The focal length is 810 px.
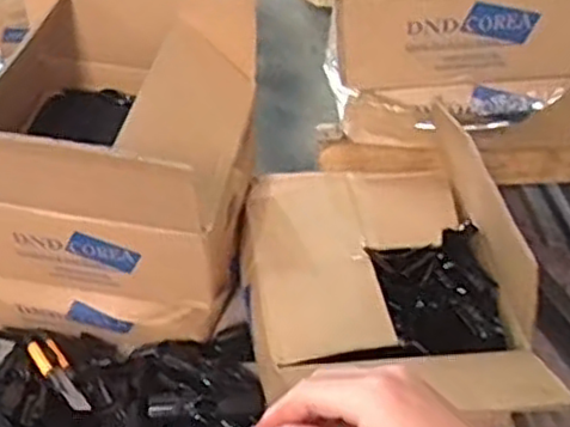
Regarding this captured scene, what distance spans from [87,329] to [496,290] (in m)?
0.505

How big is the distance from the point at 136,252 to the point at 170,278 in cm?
5.2

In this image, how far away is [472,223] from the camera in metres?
1.024

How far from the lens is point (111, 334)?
102.8cm

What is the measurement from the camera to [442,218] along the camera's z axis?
1042 millimetres

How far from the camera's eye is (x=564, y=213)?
1.191 meters

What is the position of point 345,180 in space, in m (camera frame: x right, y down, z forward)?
(0.082, -0.046, 1.102)

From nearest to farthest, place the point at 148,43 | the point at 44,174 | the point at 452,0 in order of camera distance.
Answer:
the point at 44,174
the point at 452,0
the point at 148,43

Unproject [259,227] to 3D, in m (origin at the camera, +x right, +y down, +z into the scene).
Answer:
(-0.032, 0.017, 1.029)

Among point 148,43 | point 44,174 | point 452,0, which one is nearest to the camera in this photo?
point 44,174

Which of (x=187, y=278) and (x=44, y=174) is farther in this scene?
(x=187, y=278)

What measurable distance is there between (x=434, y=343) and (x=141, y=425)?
1.122 feet

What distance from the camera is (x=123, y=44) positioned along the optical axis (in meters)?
1.024

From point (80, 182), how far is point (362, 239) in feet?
1.234

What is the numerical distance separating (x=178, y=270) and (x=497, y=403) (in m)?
0.362

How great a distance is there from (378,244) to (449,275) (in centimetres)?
9.5

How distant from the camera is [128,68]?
1048 mm

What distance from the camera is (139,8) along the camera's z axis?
0.986 metres

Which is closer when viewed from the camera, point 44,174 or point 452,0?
point 44,174

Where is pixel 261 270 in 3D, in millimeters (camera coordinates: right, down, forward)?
(-29, 68, 979)

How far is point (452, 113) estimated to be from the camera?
102.3 centimetres

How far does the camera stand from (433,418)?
45.1 centimetres
